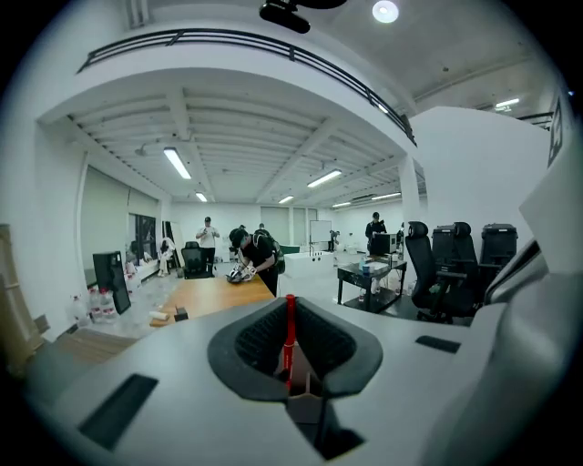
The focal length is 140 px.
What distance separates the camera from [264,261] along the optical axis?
1.800 meters

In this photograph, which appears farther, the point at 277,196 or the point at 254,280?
the point at 277,196

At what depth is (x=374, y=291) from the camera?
1.858 metres

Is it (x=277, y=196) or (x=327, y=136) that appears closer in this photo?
(x=327, y=136)

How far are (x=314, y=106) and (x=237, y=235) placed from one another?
5.708ft

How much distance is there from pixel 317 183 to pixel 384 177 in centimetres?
233.2

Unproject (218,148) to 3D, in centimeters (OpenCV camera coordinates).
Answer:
(-142.4, -163.2, 229.8)

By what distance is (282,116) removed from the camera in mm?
1627

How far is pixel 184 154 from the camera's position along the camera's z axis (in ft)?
7.216

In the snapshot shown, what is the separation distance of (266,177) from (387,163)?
3.304 meters

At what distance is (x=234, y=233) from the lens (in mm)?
1607

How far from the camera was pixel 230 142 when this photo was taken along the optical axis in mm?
2148

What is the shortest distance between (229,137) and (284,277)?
12.469 ft

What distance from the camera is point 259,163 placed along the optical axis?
3.073 m

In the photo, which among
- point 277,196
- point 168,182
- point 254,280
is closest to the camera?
point 254,280

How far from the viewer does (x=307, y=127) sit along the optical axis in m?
1.905

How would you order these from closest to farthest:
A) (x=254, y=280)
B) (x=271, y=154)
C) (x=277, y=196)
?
(x=254, y=280), (x=271, y=154), (x=277, y=196)

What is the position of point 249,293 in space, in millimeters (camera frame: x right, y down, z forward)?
(-429, 644, 1327)

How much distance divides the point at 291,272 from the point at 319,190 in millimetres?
3311

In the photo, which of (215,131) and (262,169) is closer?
(215,131)

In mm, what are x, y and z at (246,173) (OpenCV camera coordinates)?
(-1235, -1631, 3599)

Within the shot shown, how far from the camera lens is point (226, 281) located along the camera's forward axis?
163.8 cm

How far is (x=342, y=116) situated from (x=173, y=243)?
6.283 m
